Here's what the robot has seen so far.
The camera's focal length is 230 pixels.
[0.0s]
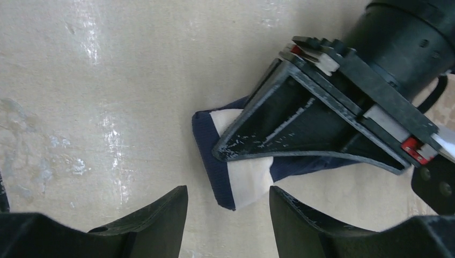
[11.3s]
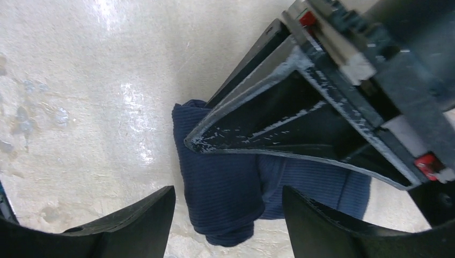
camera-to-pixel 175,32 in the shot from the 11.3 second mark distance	14.6 centimetres
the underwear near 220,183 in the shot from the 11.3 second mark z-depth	14.3 centimetres
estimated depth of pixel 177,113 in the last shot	14.2 centimetres
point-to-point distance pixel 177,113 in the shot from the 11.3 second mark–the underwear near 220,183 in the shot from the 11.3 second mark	5.0 centimetres
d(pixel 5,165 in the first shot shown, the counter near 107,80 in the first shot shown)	9.7 centimetres
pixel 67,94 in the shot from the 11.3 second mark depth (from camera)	15.0 centimetres
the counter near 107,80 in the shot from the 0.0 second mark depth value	17.5 centimetres
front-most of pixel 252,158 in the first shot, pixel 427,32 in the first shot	pixel 427,32 in the first shot
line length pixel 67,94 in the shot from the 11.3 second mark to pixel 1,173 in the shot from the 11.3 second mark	7.5 centimetres
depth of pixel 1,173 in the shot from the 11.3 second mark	15.9 centimetres
